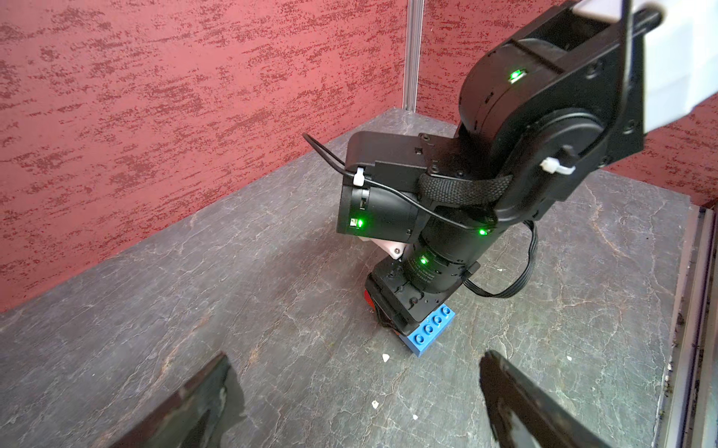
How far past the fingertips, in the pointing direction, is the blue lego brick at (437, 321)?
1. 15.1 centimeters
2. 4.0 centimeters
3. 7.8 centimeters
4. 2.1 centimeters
1
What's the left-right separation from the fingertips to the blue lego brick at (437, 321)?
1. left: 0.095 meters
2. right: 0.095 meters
2
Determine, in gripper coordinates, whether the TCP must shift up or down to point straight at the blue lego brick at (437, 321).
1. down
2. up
1
